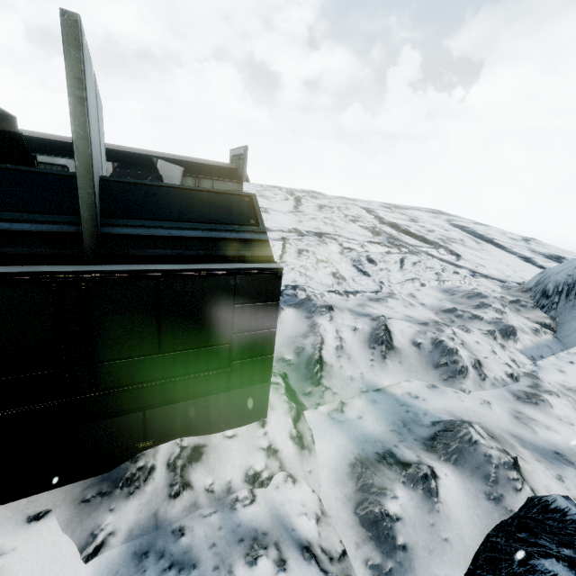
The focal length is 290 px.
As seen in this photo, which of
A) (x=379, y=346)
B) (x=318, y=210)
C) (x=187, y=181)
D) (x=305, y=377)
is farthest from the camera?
(x=318, y=210)

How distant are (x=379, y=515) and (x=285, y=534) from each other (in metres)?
1.30

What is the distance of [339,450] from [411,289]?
31.8 ft

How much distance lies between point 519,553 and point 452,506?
783mm

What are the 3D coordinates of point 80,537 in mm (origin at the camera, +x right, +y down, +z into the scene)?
(-2331, 2807, 3236)

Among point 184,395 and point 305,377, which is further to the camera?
point 305,377

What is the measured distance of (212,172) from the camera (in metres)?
15.5

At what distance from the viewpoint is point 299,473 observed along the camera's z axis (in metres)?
4.32

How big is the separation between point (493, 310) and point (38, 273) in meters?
13.1

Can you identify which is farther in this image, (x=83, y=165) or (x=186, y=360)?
(x=186, y=360)

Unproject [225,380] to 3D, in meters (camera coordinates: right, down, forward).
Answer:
(-0.90, 1.33, 4.14)

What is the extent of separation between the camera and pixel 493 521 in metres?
3.83

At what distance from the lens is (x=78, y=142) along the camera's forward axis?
2.80 m

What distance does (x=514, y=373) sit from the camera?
7.55m

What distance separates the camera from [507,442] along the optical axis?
17.2ft

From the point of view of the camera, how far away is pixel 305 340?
7.07 meters

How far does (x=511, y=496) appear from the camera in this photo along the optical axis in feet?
13.3

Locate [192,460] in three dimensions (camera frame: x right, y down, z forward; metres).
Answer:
(-1.31, 2.36, 3.95)

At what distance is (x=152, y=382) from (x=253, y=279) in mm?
1806

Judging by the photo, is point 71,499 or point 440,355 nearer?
point 71,499

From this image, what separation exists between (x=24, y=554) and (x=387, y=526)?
4.14m

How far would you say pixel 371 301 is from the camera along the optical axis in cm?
1041

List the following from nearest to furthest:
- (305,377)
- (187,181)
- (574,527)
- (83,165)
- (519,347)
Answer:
1. (83,165)
2. (574,527)
3. (305,377)
4. (519,347)
5. (187,181)
